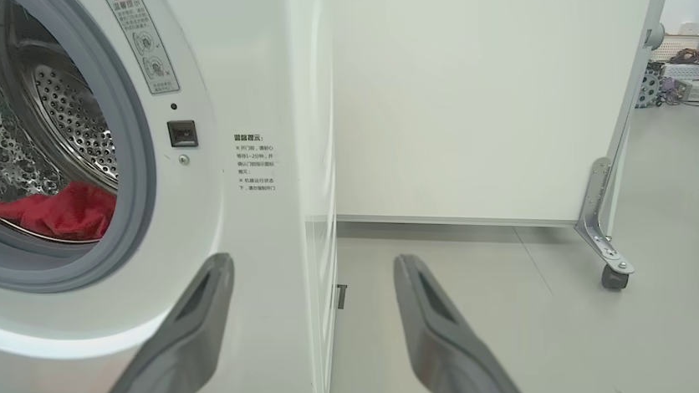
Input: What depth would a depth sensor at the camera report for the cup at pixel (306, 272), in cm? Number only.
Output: Not in view
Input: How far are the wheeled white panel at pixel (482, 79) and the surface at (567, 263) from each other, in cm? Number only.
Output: 46.3
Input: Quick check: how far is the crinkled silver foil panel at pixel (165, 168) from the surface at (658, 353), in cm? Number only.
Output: No crinkled silver foil panel in this image
